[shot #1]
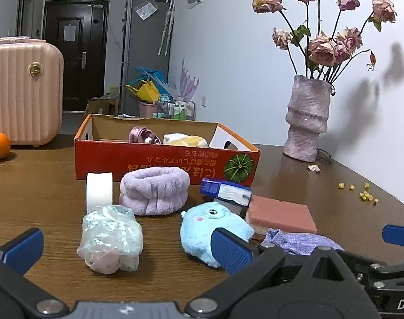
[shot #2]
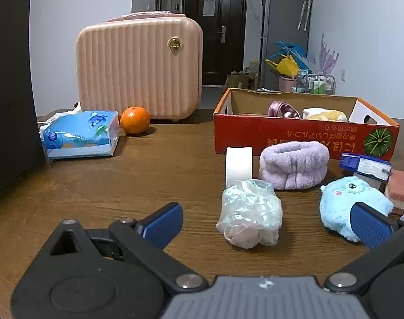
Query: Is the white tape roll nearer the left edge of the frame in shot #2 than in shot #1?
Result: No.
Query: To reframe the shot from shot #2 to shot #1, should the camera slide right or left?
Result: Right.
